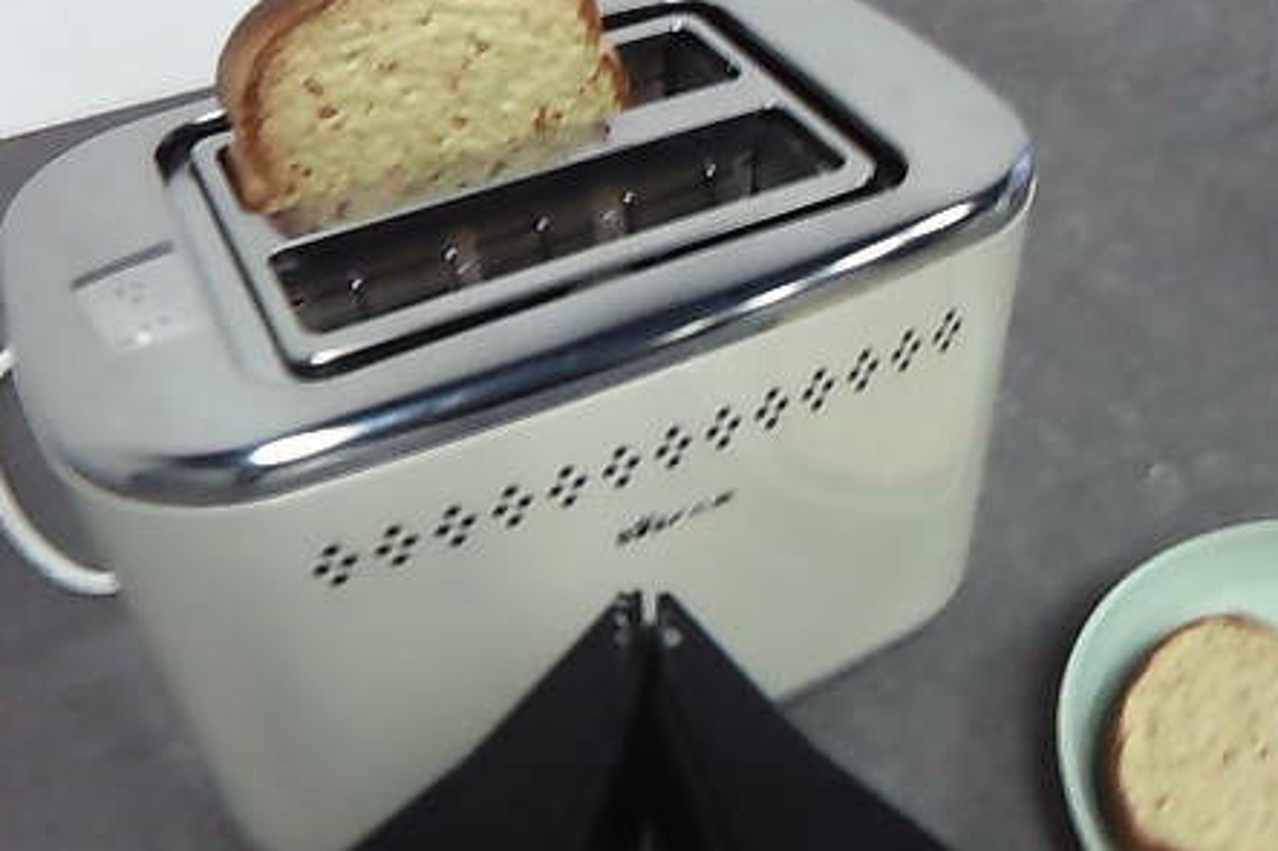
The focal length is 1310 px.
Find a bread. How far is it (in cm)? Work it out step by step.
Pixel: (434, 62)
Endpoints: (231, 120), (594, 14)
Size in pixels = √((594 − 231)² + (120 − 14)²) = 378 px
Physical size ≈ 9.7 cm
Distance = focal length × physical size / size in pixels = 1310 × 9.7 / 378 = 33.6 cm
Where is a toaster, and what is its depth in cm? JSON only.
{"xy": [370, 457], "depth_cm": 27.1}
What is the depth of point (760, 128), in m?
0.35
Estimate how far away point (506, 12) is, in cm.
33.5
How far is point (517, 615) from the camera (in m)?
0.32
